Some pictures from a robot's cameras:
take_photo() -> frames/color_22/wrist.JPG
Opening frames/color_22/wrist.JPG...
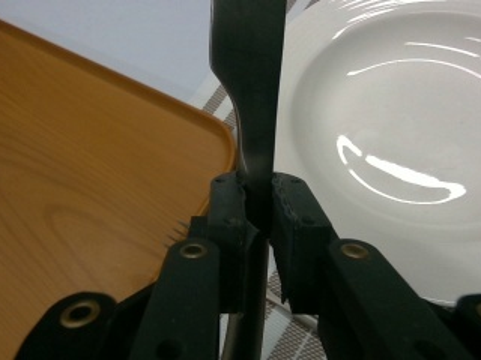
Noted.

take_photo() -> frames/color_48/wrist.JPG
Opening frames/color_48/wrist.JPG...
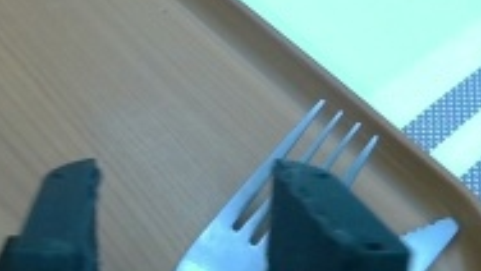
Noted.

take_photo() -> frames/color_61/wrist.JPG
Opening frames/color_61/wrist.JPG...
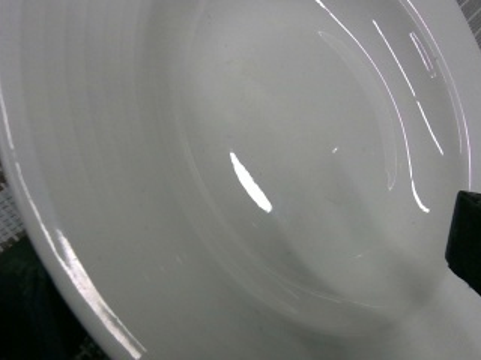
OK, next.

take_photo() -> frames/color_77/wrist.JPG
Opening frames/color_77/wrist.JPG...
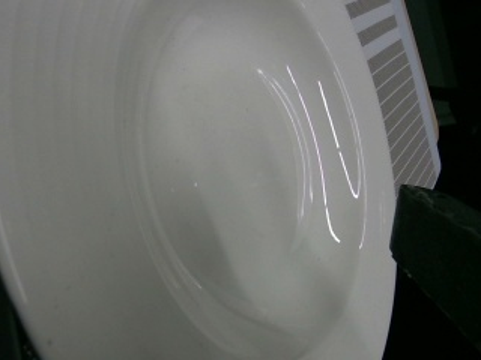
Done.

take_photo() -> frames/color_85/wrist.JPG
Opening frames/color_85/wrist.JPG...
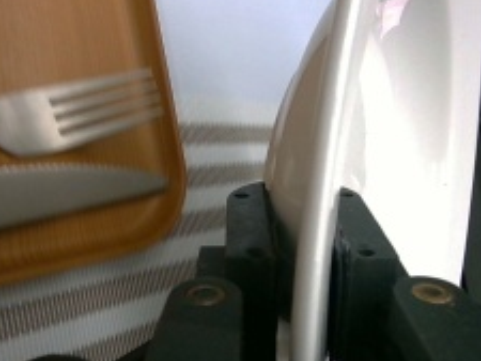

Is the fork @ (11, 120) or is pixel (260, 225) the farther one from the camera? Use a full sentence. Of the fork @ (11, 120) and pixel (260, 225), the one with the larger depth is the fork @ (11, 120).
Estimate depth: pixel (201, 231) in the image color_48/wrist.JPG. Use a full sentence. Pixel (201, 231) in the image color_48/wrist.JPG has a depth from the camera of 15.1 centimeters.
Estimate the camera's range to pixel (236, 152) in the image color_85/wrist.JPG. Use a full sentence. Pixel (236, 152) in the image color_85/wrist.JPG lies at roughly 26.2 centimeters from the camera.
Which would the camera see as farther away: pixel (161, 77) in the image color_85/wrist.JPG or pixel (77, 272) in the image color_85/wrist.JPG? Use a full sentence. Measured from the camera, the farther of pixel (161, 77) in the image color_85/wrist.JPG and pixel (77, 272) in the image color_85/wrist.JPG is pixel (161, 77) in the image color_85/wrist.JPG.
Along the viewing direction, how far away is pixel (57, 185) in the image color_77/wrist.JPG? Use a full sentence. From where the picture was taken, pixel (57, 185) in the image color_77/wrist.JPG is about 7.9 centimeters away.
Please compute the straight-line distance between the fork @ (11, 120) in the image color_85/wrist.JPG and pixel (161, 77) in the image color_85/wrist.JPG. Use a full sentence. Pixel (161, 77) in the image color_85/wrist.JPG lies at a distance from the fork @ (11, 120) in the image color_85/wrist.JPG of about 7.1 centimeters.
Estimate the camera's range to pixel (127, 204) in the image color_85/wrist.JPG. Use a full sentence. Relative to the camera, pixel (127, 204) in the image color_85/wrist.JPG sits at a depth of 19.9 centimeters.
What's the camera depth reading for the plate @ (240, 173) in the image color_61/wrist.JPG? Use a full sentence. The plate @ (240, 173) in the image color_61/wrist.JPG sits 11.4 centimeters from the camera.
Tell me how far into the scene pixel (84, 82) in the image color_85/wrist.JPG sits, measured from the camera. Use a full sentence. From the lens, pixel (84, 82) in the image color_85/wrist.JPG is about 19.5 centimeters away.
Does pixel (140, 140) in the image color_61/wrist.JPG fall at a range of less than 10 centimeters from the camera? yes
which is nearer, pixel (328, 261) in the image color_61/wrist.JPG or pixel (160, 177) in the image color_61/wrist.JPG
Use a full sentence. When pixel (328, 261) in the image color_61/wrist.JPG and pixel (160, 177) in the image color_61/wrist.JPG are compared by distance to the camera, the closer is pixel (160, 177) in the image color_61/wrist.JPG.
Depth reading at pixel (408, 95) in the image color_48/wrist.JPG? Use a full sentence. The camera is separated from pixel (408, 95) in the image color_48/wrist.JPG by 19.6 centimeters.
